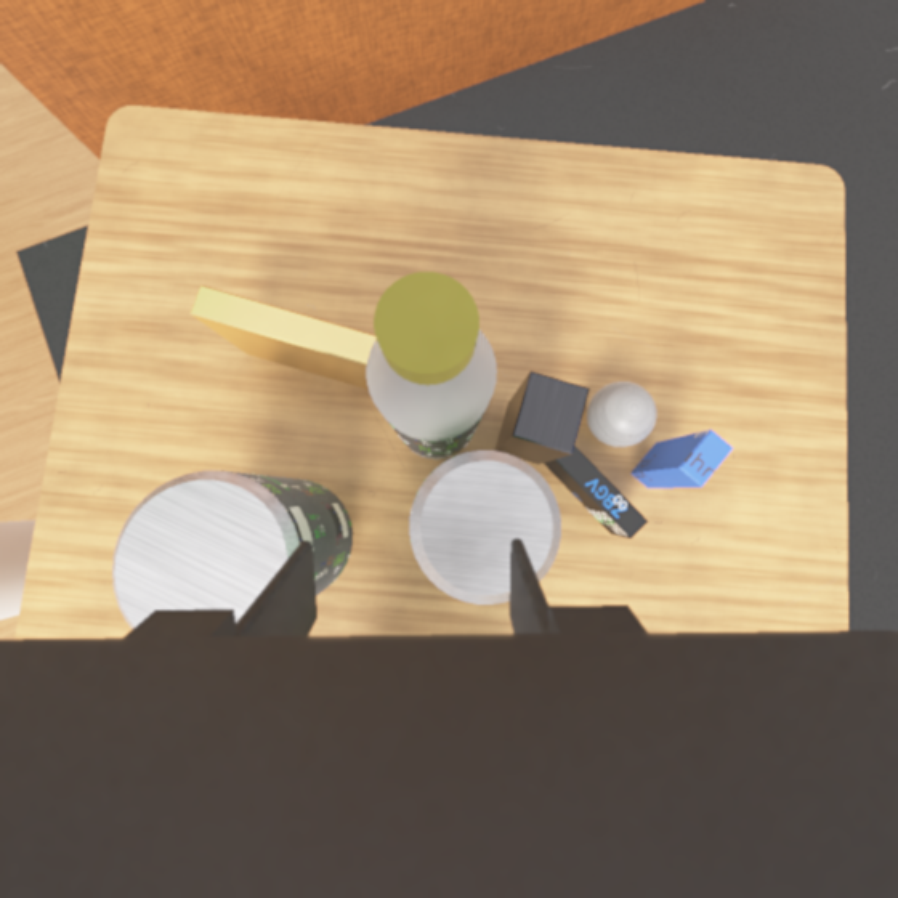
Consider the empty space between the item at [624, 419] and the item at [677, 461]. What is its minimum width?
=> Around 1.3 centimetres.
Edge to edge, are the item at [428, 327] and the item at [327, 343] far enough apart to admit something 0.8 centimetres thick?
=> No.
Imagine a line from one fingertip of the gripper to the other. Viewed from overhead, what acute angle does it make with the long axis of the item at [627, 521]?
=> Around 47°.
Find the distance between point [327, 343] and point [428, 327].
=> Around 11.6 centimetres.
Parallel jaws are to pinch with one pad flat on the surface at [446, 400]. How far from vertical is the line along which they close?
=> Around 69°.
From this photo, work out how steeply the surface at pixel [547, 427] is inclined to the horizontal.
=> Around 0°.
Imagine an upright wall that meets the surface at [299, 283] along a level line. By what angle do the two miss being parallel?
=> Around 90°.
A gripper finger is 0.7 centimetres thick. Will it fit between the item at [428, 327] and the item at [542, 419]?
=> Yes.
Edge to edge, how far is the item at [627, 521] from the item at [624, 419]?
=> Around 1.7 centimetres.
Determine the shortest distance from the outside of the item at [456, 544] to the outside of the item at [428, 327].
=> Around 1.0 centimetres.
